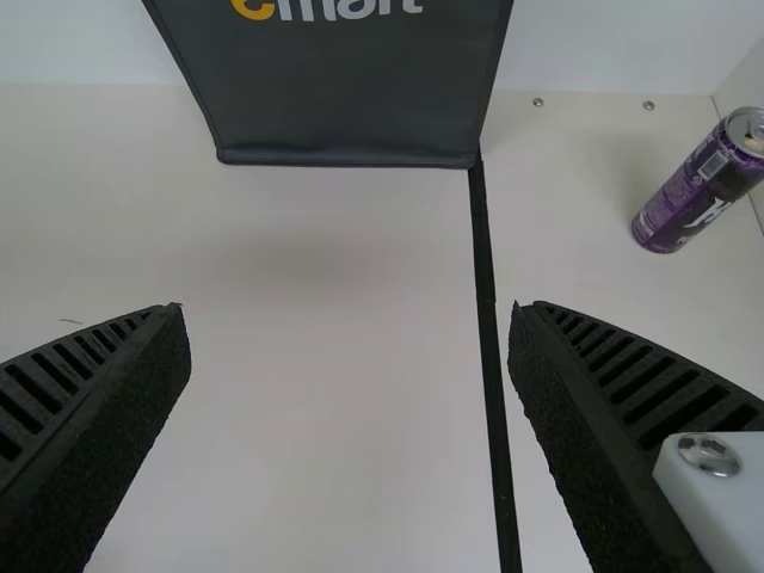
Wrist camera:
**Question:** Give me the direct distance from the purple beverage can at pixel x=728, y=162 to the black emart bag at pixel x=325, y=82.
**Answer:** 0.351 m

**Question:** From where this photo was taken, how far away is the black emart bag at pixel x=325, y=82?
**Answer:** 0.436 m

